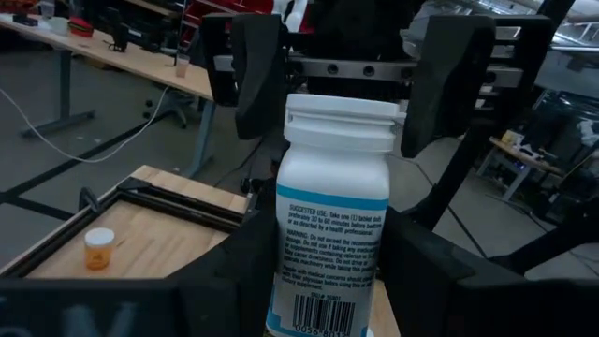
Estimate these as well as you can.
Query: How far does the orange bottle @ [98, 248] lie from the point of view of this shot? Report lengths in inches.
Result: About 20.9 in.
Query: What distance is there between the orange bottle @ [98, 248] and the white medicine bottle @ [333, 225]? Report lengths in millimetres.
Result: About 589 mm.
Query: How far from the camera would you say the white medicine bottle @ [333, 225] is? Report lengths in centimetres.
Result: About 8.9 cm.
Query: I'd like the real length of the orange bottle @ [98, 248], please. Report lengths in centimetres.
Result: About 7.9 cm.
